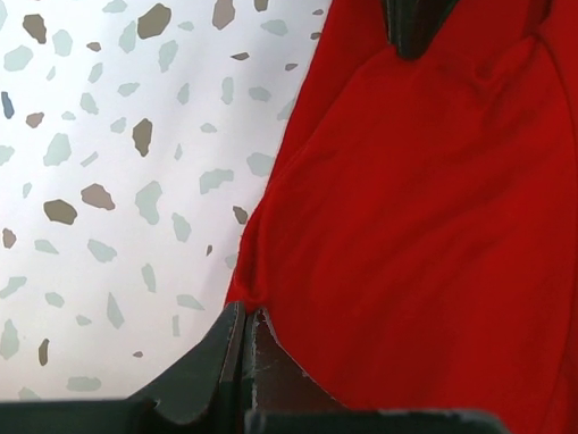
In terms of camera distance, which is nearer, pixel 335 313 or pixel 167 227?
pixel 335 313

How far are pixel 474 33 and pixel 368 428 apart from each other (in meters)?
0.212

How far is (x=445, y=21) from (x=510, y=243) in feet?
0.341

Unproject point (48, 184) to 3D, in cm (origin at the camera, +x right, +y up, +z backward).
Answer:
(-13.1, 1.8, -23.5)

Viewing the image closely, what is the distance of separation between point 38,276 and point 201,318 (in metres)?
0.094

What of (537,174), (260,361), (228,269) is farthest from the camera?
(228,269)

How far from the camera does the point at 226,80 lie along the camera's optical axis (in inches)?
8.96

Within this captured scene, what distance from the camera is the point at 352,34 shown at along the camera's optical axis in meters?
0.215

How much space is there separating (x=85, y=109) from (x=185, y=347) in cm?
13.7

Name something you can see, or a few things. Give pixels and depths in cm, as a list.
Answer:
- red cloth [435,226]: 19.3 cm

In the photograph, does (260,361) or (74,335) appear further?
(74,335)

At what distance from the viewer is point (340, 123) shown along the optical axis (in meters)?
0.205

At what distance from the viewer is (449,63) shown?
7.99 inches

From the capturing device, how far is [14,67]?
24.5 centimetres

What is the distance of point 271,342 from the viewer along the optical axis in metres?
0.106

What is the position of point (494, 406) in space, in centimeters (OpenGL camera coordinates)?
(8.6, -7.9, -18.3)

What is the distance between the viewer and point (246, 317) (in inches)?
5.02

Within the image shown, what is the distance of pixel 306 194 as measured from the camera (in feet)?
0.669
